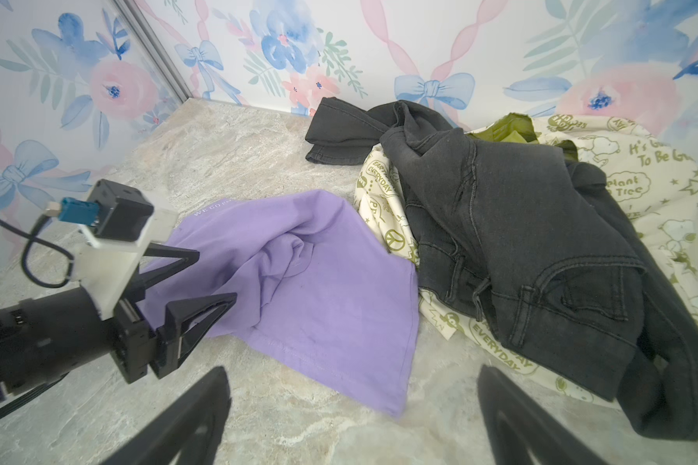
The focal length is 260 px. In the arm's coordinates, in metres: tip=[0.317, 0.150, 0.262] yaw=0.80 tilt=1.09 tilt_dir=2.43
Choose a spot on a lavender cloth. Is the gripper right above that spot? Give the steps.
Lavender cloth: at (326, 308)
Spot straight below the gripper: (378, 413)
Error right in the picture ≈ -0.067 m
Error up in the picture ≈ 0.118 m
Picture right, in the arm's axes = (cos(yaw), sin(yaw)) = (cos(0.80), sin(0.80)) = (0.697, 0.717)
Picture up, in the arm's axes = (-sin(yaw), cos(yaw)) = (-0.717, 0.697)
Move = error right · picture right + error up · picture up = -0.067 · (0.697, 0.717) + 0.118 · (-0.717, 0.697) = (-0.131, 0.034) m
Target = tip + move = (0.317, 0.150) + (-0.131, 0.034) = (0.186, 0.184) m
Distance to move = √((-0.131)² + 0.034²) = 0.135 m
Lined up (within 0.02 m)? 0.135 ≥ 0.02, so no
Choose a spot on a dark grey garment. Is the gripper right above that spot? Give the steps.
Dark grey garment: at (536, 259)
Spot straight below the gripper: (378, 413)
Error right in the picture ≈ 0.171 m
Error up in the picture ≈ 0.117 m
Picture right, in the arm's axes = (cos(yaw), sin(yaw)) = (cos(0.80), sin(0.80)) = (0.697, 0.717)
Picture up, in the arm's axes = (-sin(yaw), cos(yaw)) = (-0.717, 0.697)
Move = error right · picture right + error up · picture up = 0.171 · (0.697, 0.717) + 0.117 · (-0.717, 0.697) = (0.035, 0.204) m
Target = tip + move = (0.317, 0.150) + (0.035, 0.204) = (0.352, 0.354) m
Distance to move = √(0.035² + 0.204²) = 0.207 m
Lined up (within 0.02 m)? 0.207 ≥ 0.02, so no
